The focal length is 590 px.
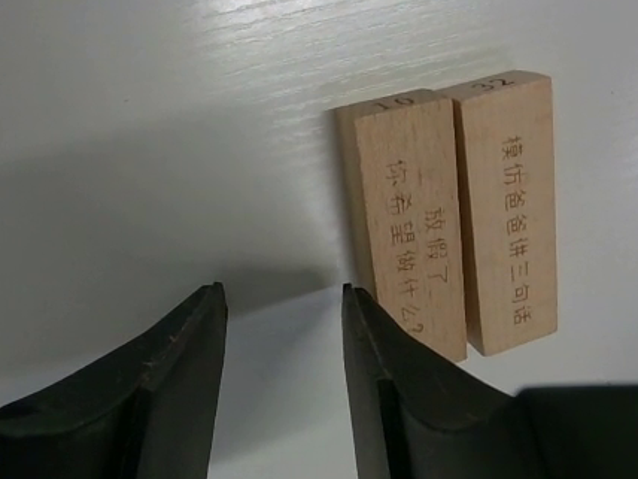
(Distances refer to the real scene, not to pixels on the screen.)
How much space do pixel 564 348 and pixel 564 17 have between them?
104 millimetres

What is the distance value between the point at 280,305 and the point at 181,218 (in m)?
0.037

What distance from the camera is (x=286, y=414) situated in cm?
17.2

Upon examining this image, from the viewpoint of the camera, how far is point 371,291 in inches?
6.08

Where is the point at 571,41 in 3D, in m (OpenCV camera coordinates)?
(0.066, -0.052, 0.152)

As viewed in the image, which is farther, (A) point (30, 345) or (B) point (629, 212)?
(B) point (629, 212)

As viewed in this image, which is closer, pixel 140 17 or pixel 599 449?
pixel 599 449

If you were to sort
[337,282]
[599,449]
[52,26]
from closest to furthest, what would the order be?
[599,449], [52,26], [337,282]

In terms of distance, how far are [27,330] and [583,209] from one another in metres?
0.156

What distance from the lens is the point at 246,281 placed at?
0.499 ft

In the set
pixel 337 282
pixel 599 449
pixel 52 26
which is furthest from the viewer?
pixel 337 282

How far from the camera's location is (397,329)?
0.110 m

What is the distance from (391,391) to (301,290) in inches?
3.11

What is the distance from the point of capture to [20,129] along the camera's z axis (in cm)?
12.4

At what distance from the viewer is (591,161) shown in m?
0.168

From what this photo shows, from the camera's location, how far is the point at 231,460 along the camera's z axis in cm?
17.3

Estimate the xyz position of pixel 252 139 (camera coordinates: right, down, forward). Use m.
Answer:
(-0.016, -0.024, 0.139)

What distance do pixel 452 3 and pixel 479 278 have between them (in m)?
0.070

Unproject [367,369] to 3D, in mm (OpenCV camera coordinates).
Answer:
(7, 20, 91)

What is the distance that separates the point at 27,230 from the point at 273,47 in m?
0.070

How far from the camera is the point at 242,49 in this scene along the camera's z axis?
130 mm

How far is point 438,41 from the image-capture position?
14.2cm

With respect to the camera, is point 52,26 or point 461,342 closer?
point 52,26
